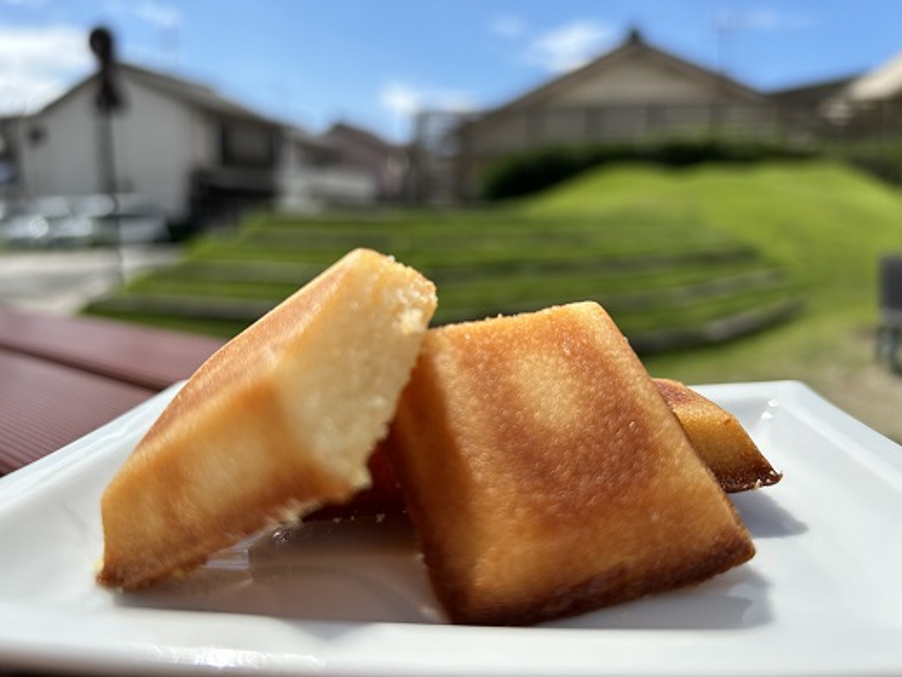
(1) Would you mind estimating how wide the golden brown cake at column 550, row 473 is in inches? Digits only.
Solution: 2.1
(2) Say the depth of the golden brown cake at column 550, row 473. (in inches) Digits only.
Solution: 7.5
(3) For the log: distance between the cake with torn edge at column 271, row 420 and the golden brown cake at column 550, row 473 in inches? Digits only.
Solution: 1.6
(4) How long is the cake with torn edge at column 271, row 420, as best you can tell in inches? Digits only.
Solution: 2.5
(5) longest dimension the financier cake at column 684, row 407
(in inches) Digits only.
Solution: 2.8
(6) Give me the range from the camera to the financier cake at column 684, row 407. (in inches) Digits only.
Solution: 8.1
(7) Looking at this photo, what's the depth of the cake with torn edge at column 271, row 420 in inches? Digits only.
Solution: 7.3
